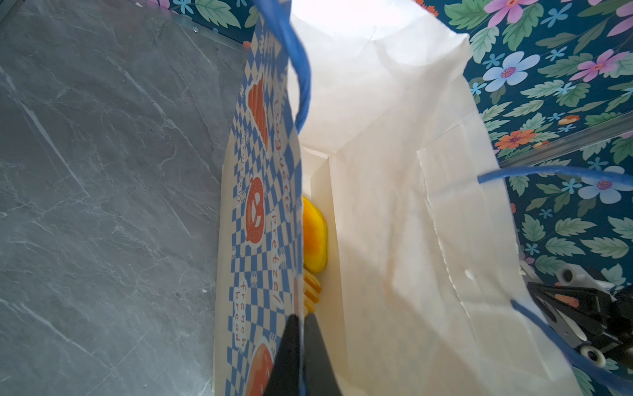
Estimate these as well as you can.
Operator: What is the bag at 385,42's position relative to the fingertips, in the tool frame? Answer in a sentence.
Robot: To land the fingertips on the bag at 385,42, translate the gripper 57 millimeters to the right, 110 millimeters up and 117 millimeters forward.
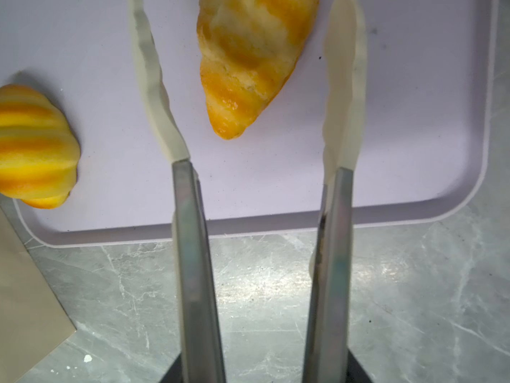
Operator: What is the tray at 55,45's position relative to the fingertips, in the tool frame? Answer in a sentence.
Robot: To land the fingertips on the tray at 55,45, translate the gripper 165 millimeters to the left, 109 millimeters up and 168 millimeters forward.
